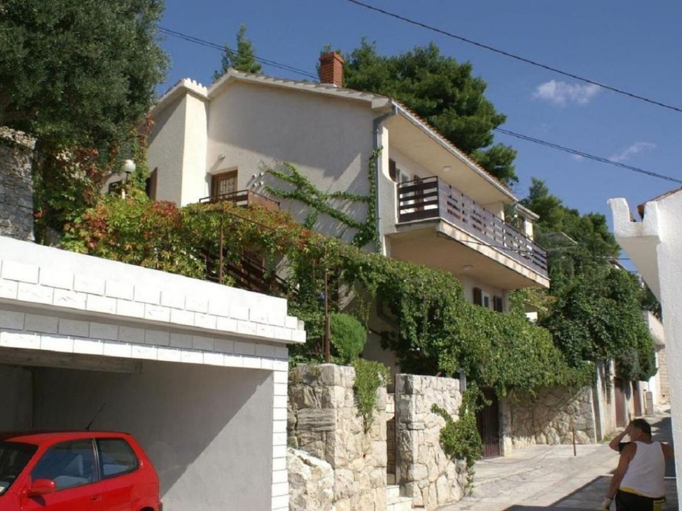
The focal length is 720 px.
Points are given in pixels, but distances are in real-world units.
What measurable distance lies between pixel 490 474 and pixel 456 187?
11.4m

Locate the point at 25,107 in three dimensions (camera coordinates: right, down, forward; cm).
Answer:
(-669, -314, 1525)

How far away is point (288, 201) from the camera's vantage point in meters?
20.5

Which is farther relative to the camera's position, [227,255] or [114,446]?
[227,255]

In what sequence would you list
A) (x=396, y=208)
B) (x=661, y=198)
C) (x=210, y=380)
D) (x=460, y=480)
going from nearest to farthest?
1. (x=661, y=198)
2. (x=210, y=380)
3. (x=460, y=480)
4. (x=396, y=208)

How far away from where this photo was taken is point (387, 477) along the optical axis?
520 inches

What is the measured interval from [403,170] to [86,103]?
9758 millimetres

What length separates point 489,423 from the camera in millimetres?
20153

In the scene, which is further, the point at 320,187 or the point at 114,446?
the point at 320,187

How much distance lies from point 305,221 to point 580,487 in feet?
32.2

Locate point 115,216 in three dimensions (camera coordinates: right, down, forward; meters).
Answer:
(-5.29, -0.91, 16.82)

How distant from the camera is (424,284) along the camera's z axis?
53.4ft

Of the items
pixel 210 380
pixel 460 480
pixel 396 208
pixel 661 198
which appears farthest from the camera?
pixel 396 208

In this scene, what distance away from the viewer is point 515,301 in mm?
26604

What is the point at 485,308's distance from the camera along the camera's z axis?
62.0ft

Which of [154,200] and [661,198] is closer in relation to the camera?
[661,198]

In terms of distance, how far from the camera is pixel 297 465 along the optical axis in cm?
1055

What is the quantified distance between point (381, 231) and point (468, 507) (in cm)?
794

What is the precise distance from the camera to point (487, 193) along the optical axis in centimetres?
2576

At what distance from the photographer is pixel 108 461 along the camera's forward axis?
808 cm

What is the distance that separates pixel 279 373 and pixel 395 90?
2684 cm

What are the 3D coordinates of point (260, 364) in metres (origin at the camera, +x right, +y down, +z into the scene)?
(-1.12, 1.52, 10.00)

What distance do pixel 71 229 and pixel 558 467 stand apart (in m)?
13.2
